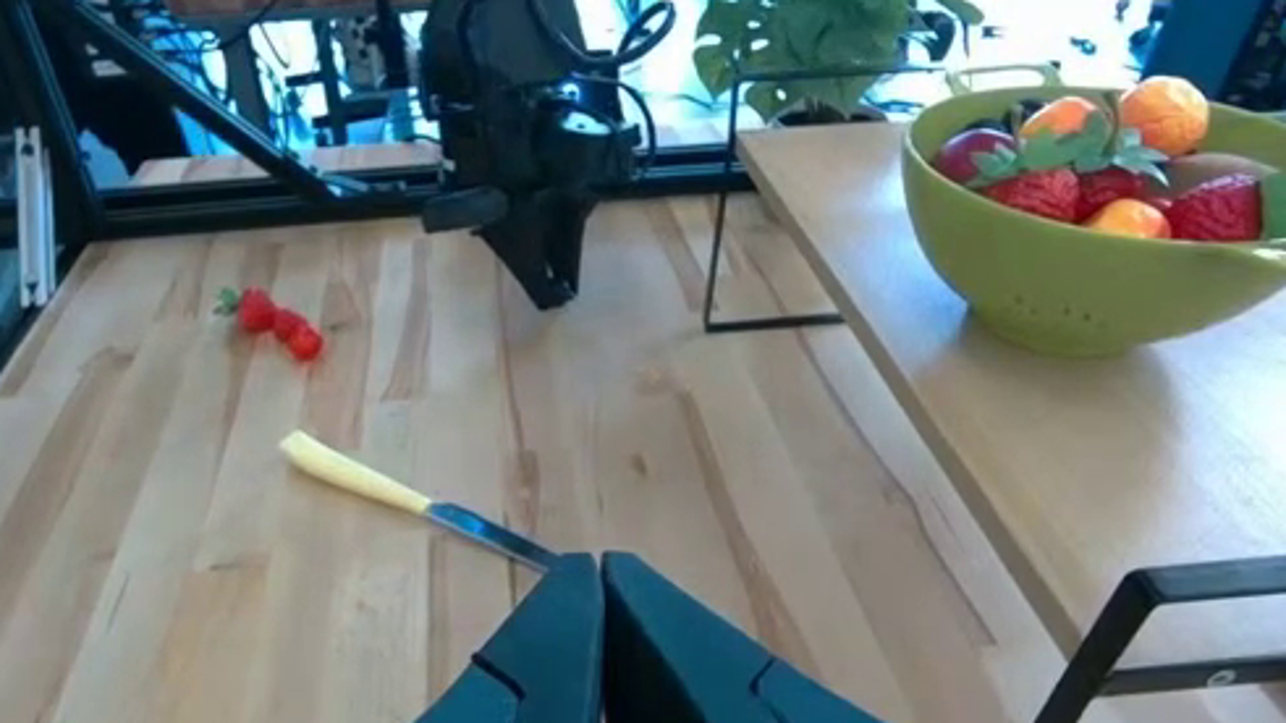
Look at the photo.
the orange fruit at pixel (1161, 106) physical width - 2.8 cm
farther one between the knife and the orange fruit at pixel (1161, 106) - the knife
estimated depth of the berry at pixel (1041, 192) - 29.8 cm
